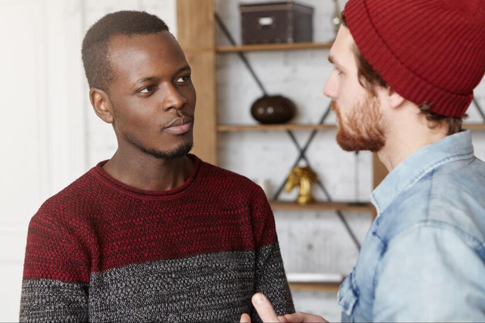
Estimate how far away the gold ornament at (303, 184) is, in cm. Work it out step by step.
Edge pixels: (300, 166), (300, 204)
Real size ≈ 23.6 cm
Size in pixels = 204 − 166 = 38 px
Focal length ≈ 630 px
Depth = focal length × real size ÷ size in pixels = 630 × 23.6 ÷ 38 = 391.3 cm
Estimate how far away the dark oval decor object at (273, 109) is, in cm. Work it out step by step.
Edge pixels: (250, 110), (296, 110)
Real size ≈ 28.4 cm
Size in pixels = 296 − 250 = 46 px
Depth = focal length × real size ÷ size in pixels = 630 × 28.4 ÷ 46 = 389.0 cm
